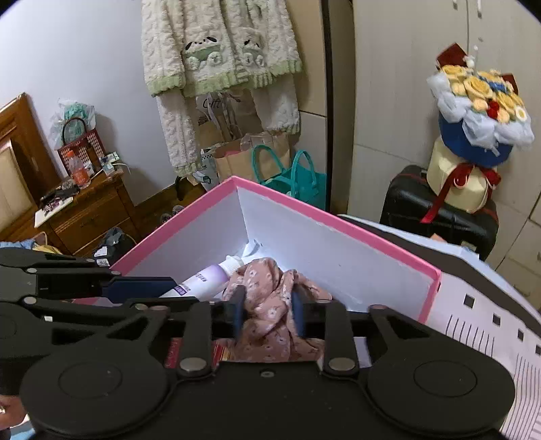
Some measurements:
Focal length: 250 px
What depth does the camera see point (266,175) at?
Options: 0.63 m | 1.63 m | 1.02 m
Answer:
1.02 m
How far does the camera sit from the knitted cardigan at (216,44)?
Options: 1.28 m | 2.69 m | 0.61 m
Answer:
0.61 m
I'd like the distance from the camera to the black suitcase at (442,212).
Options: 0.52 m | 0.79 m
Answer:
0.52 m
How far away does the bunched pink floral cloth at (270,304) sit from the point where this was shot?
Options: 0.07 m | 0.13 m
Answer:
0.13 m
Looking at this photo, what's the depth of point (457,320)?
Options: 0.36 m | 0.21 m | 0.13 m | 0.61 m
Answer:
0.21 m
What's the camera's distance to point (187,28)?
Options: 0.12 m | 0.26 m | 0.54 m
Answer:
0.54 m
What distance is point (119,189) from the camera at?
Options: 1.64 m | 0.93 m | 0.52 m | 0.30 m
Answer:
0.93 m
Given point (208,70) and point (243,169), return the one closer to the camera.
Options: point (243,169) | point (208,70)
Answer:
point (208,70)
